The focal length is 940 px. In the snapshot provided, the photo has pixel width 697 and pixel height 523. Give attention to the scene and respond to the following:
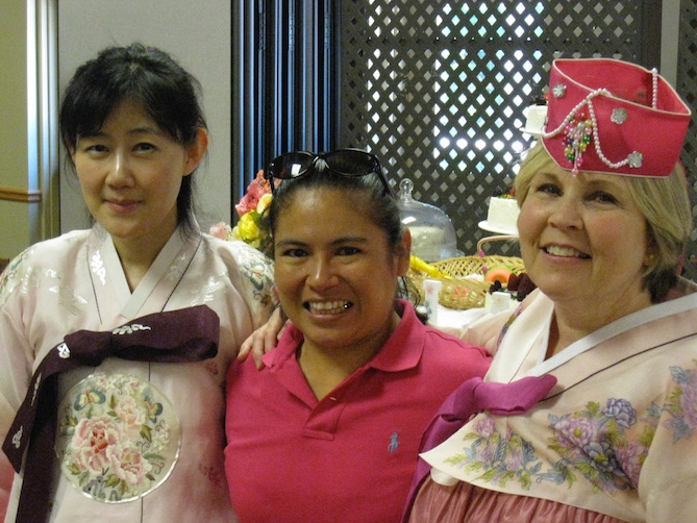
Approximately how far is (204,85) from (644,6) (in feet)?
6.57

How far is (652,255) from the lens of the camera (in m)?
1.11

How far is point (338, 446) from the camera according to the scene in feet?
4.34

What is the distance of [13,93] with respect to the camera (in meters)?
6.55

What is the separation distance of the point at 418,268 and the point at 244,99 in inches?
65.4

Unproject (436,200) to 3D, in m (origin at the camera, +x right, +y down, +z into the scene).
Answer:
(0.44, -0.31, 4.76)

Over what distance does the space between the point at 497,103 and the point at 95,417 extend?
3.43 m

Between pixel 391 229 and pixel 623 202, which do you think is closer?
pixel 623 202

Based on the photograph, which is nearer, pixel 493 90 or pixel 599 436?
pixel 599 436

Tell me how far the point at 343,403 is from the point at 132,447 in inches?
13.1

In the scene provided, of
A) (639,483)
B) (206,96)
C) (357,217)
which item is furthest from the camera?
(206,96)

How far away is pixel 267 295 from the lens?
1.60 m

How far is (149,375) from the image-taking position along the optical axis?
144 centimetres

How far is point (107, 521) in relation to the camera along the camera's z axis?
1.40m

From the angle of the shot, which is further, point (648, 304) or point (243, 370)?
point (243, 370)

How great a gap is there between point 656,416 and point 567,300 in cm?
17

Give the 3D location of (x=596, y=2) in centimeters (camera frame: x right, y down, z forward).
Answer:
(112, -116, 427)

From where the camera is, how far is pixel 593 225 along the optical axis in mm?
1089

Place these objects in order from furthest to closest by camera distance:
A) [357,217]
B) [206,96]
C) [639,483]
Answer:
[206,96]
[357,217]
[639,483]

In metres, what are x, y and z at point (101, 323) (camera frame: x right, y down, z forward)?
(-0.38, 0.10, 1.47)

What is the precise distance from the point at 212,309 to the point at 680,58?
309cm

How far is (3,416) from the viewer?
1.50 m

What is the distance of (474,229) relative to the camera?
15.5 ft
